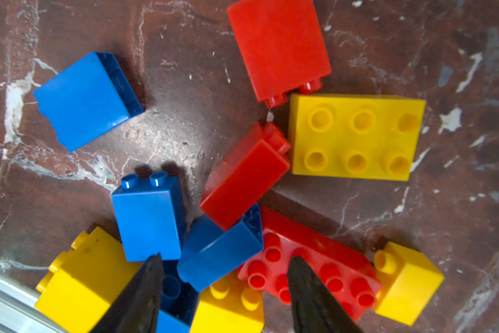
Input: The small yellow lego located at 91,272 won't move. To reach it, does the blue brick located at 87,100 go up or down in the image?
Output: Down.
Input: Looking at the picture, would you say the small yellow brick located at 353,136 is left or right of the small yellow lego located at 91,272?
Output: Right.
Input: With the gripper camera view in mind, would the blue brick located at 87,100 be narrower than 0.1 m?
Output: Yes.
